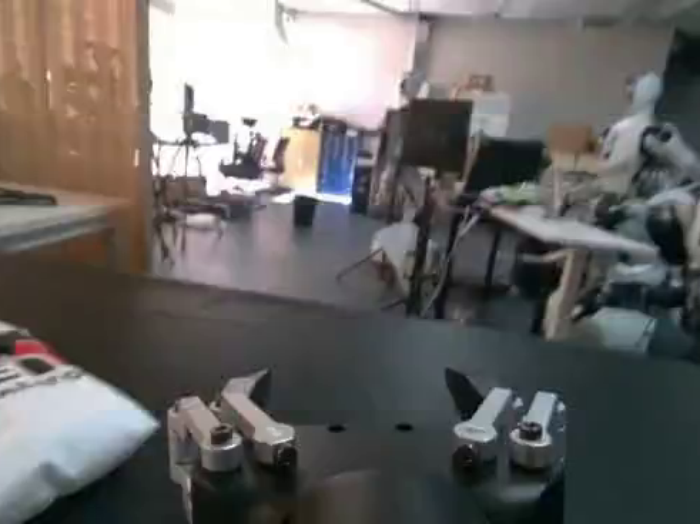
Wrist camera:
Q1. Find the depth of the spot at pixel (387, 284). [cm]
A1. 357.2

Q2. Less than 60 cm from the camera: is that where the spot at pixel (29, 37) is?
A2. no

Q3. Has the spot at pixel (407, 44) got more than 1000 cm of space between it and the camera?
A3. no

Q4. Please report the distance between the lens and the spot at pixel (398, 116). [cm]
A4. 305.7

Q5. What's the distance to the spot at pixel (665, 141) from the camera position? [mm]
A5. 2341

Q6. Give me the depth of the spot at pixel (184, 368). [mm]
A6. 440

